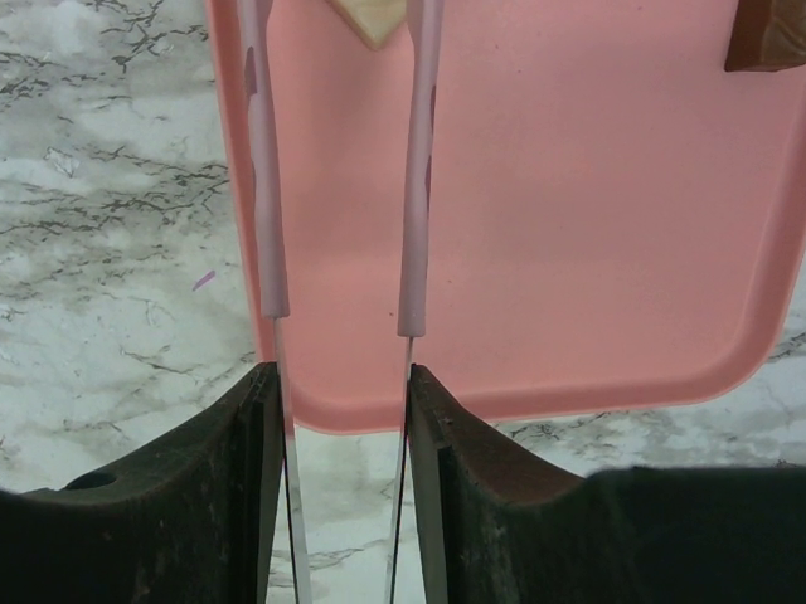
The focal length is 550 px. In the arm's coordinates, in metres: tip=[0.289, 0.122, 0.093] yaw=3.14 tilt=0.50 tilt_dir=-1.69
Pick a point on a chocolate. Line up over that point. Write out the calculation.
Chocolate: at (771, 44)
Going straight down, the gripper lands at: (340, 282)
Offset right in the picture ≈ 0.147 m
Offset up in the picture ≈ 0.085 m
Picture right, in the arm's axes = (cos(yaw), sin(yaw)) = (cos(3.14), sin(3.14)) = (-1.000, 0.002)
Picture up, in the arm's axes = (-sin(yaw), cos(yaw)) = (-0.002, -1.000)
Move = offset right × picture right + offset up × picture up = 0.147 × (-1.000, 0.002) + 0.085 × (-0.002, -1.000) = (-0.147, -0.085) m
Goal = tip + move = (0.289, 0.122) + (-0.147, -0.085) = (0.142, 0.037) m
Length of the move = √((-0.147)² + (-0.085)²) = 0.170 m
Lined up already (within 0.02 m)? 0.170 ≥ 0.02, so no
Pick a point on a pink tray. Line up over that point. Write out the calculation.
Pink tray: at (630, 169)
Going straight down, the gripper lands at: (340, 282)
Offset right in the picture ≈ 0.113 m
Offset up in the picture ≈ 0.043 m
Picture right, in the arm's axes = (cos(yaw), sin(yaw)) = (cos(3.14), sin(3.14)) = (-1.000, 0.002)
Picture up, in the arm's axes = (-sin(yaw), cos(yaw)) = (-0.002, -1.000)
Move = offset right × picture right + offset up × picture up = 0.113 × (-1.000, 0.002) + 0.043 × (-0.002, -1.000) = (-0.113, -0.043) m
Goal = tip + move = (0.289, 0.122) + (-0.113, -0.043) = (0.176, 0.079) m
Length of the move = √((-0.113)² + (-0.043)²) = 0.121 m
Lined up already (within 0.02 m)? 0.121 ≥ 0.02, so no
